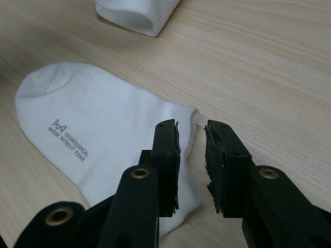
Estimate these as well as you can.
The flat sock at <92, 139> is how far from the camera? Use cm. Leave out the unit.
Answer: 16.1
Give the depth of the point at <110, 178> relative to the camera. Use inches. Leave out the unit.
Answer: 5.6
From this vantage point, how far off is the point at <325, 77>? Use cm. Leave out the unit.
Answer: 14.6
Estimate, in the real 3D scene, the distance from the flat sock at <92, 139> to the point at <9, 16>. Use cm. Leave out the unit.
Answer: 23.1
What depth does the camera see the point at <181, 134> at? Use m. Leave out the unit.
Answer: 0.145
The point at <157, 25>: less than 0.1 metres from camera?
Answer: No
